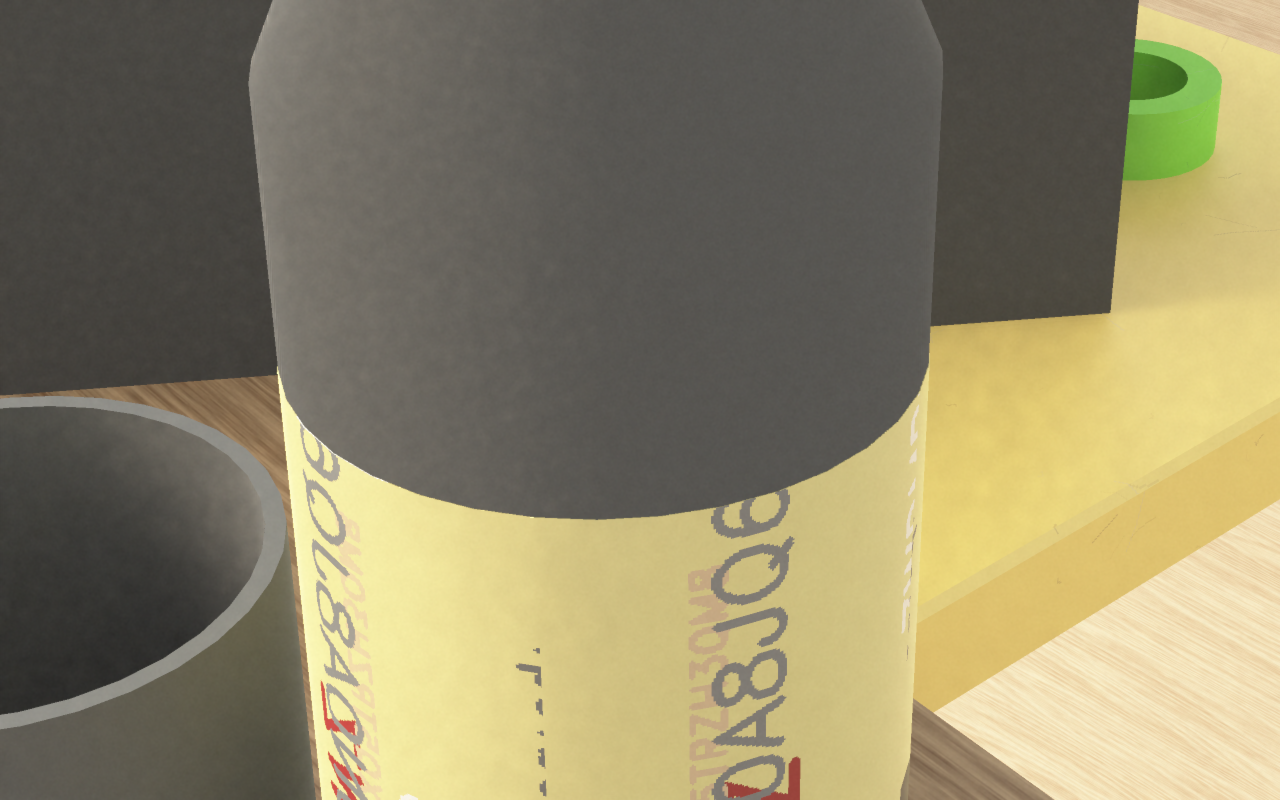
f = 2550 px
pixel (570, 25) distance to camera - 24.5 cm
pixel (921, 765) depth (from camera) - 46.5 cm
estimated depth of pixel (762, 660) - 28.1 cm
depth at pixel (112, 653) - 41.3 cm
